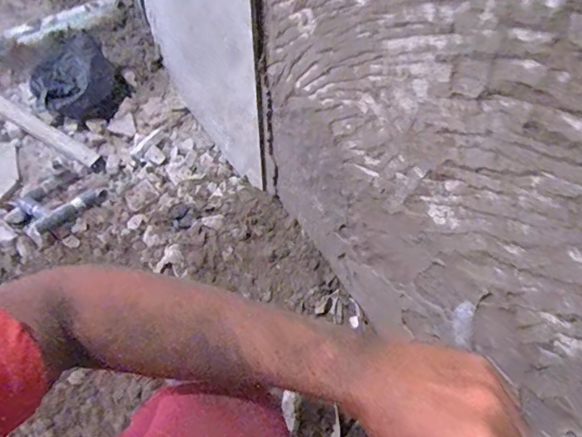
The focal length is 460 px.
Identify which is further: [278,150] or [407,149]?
[278,150]

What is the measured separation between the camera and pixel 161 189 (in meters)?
1.044

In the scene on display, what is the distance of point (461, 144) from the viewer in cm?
41.0

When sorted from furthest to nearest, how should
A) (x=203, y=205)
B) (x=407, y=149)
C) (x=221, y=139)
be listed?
(x=221, y=139), (x=203, y=205), (x=407, y=149)

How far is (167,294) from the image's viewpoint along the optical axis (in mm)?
366

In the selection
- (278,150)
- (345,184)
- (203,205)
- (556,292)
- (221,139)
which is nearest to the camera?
(556,292)

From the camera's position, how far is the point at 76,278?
351 millimetres

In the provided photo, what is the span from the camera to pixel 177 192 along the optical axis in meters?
1.017

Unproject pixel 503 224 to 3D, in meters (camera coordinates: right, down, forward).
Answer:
(0.191, 0.005, 0.416)

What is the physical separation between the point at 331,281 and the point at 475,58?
51.9 centimetres

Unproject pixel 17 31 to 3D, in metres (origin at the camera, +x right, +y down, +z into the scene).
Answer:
(-0.771, -0.529, 1.300)

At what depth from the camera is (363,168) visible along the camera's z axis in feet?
1.923

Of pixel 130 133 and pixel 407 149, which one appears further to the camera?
pixel 130 133

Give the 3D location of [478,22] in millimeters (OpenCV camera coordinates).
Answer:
(138, -145, 338)

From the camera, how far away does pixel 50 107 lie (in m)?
1.141

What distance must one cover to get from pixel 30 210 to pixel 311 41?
741 mm

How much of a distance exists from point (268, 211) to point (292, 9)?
0.405 meters

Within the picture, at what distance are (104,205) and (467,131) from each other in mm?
838

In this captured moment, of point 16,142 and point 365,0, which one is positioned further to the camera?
point 16,142

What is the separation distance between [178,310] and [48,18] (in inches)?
51.37

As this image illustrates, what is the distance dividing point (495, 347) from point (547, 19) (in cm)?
36.0

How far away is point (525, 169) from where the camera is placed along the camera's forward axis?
0.364 metres

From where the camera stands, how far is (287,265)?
828 mm
